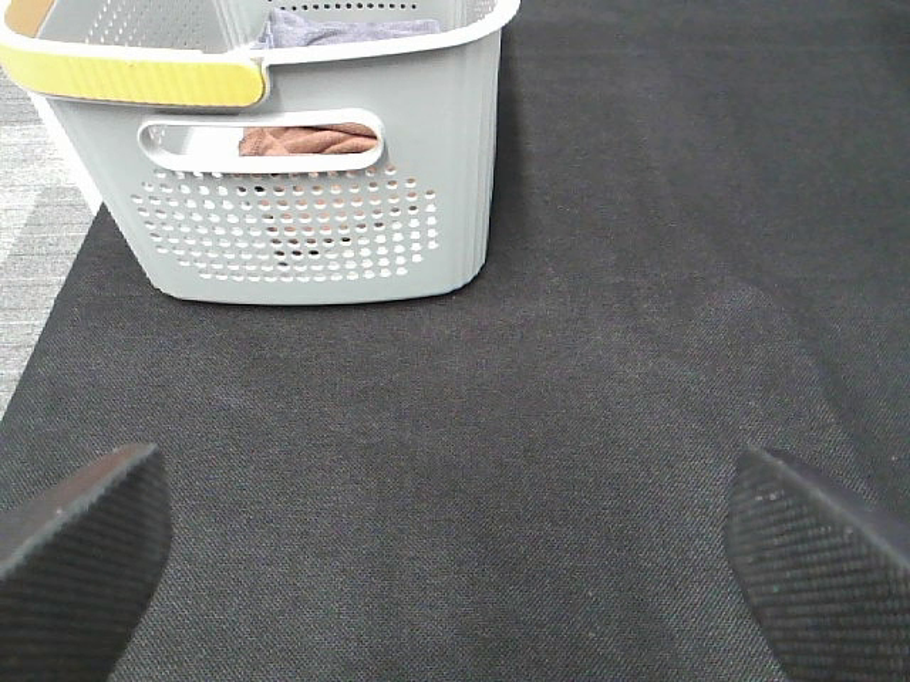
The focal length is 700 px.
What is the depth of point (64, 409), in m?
0.390
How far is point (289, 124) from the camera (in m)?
0.319
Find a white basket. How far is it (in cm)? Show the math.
Pixel: (384, 223)
Endpoints: (78, 152), (494, 152)
Apparent span = 494 - 78 = 416 px
Physical span: about 20.1 cm
Distance = focal length * physical span / apparent span = 700 * 20.1 / 416 = 33.8 cm
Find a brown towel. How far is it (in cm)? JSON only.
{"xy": [343, 138], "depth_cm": 38.6}
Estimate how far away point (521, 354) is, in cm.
40.1
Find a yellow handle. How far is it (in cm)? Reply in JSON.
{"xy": [49, 67], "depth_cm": 29.3}
